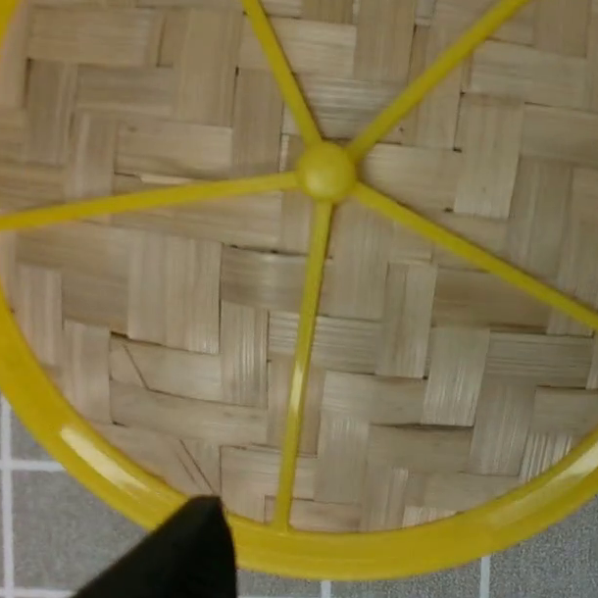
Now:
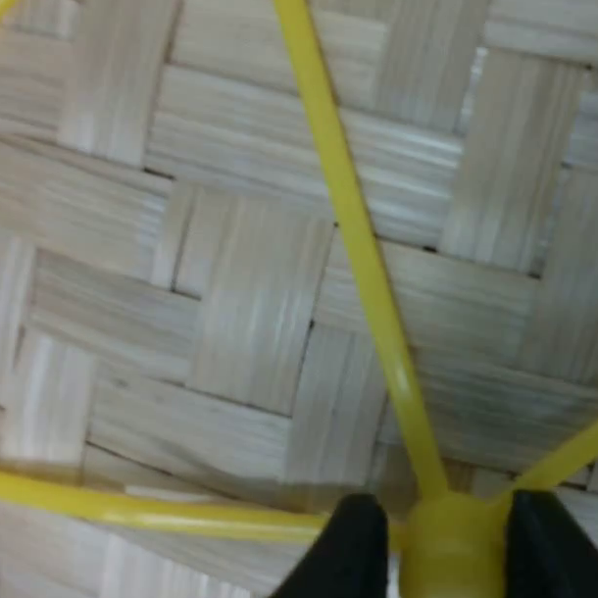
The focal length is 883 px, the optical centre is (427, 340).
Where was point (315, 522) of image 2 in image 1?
[251, 184]
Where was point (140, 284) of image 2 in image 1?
[140, 68]
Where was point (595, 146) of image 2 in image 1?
out of view
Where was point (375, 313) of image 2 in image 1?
[270, 55]
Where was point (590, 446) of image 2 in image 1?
[397, 113]
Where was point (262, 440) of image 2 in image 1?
[216, 144]
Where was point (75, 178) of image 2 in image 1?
[99, 20]
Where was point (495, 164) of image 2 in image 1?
out of view
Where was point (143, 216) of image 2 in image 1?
[138, 32]
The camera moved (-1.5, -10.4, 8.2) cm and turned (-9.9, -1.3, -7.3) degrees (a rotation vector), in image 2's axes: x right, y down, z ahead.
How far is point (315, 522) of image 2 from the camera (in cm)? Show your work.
Match in image 1: (251, 184)
Lens distortion: small
Without the rotation = (251, 184) rotated by (9.9, 1.3, 7.3) degrees = (296, 0)
Shift in y = 0 - 522 = -522 px
Pixels from centre = 0 - 340 = -340 px
Depth = (focal length × move down - pixels from centre × move ahead) / shift = (883 × (-10.4) - (-340) × 8.2) / (-522) = (-9183.2 - (-2788)) / (-522) = -6395.2 / (-522) = 12.3 cm
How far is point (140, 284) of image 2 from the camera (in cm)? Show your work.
Match in image 1: (140, 68)
Lens distortion: small
Without the rotation = (140, 68) rotated by (9.9, 1.3, 7.3) degrees = (191, -144)
Shift in y = -144 - 284 = -428 px
Pixels from centre = -144 - 340 = -484 px
Depth = (focal length × move down - pixels from centre × move ahead) / shift = (883 × (-10.4) - (-484) × 8.2) / (-428) = (-9183.2 - (-3968.8)) / (-428) = -5214.4 / (-428) = 12.2 cm
